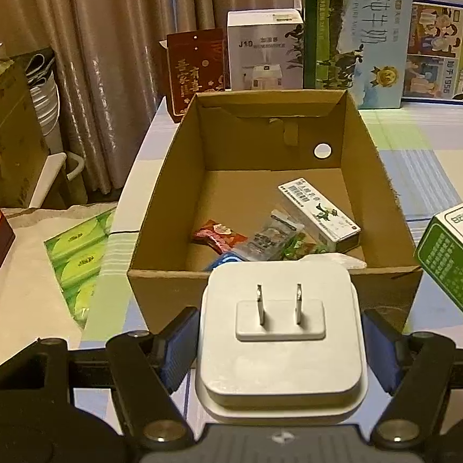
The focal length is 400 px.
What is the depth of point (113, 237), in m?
0.493
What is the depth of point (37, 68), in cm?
120.4
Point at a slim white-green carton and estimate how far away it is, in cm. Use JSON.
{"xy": [318, 215], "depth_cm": 47.7}
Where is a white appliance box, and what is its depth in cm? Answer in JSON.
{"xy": [265, 48], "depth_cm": 66.2}
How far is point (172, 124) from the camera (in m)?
0.724
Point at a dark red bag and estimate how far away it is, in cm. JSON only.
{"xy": [196, 67], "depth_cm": 67.4}
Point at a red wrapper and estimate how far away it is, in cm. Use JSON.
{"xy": [221, 238], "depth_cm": 46.1}
